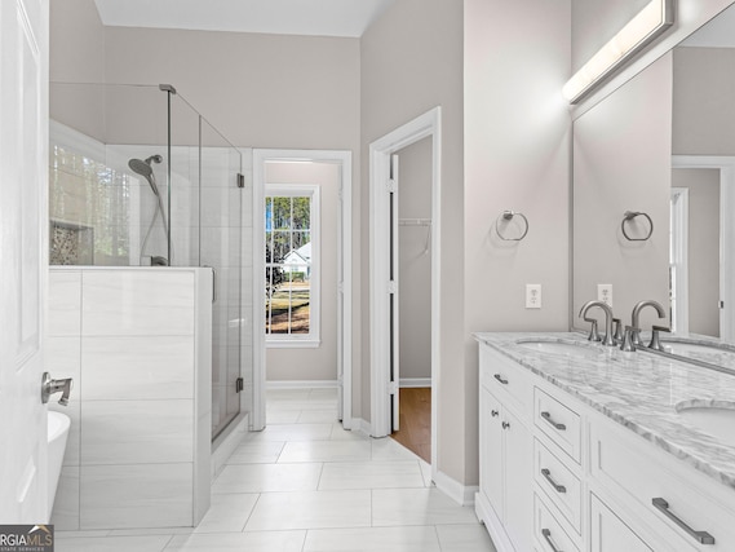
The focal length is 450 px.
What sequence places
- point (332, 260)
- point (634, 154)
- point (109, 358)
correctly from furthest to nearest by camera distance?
point (332, 260)
point (109, 358)
point (634, 154)

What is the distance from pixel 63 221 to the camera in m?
2.21

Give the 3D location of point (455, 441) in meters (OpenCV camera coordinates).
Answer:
(0.48, 0.90, 2.41)

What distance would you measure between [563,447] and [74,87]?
2.85 metres

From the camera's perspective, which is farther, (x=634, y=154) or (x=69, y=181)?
(x=69, y=181)

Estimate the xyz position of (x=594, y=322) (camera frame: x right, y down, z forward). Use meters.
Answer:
(1.01, 0.21, 1.94)

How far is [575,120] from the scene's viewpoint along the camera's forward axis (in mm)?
2315

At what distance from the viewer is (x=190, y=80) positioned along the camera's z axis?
11.4 feet

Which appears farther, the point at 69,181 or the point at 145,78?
the point at 145,78

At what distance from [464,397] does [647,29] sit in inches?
71.7

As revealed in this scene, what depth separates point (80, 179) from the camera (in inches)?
89.5

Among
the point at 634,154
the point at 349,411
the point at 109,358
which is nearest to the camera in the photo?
the point at 634,154

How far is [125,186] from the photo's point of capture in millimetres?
2358

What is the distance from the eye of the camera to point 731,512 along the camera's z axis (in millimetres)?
702

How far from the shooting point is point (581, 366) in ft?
4.82

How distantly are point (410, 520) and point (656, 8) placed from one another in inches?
96.5

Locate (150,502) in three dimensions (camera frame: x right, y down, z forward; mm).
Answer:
(-1035, 1081, 2178)

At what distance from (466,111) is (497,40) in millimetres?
413

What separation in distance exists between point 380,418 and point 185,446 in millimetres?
1458

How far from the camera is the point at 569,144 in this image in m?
2.36

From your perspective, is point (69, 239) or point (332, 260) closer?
point (69, 239)

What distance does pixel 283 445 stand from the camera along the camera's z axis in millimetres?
3173

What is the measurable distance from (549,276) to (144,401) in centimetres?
213
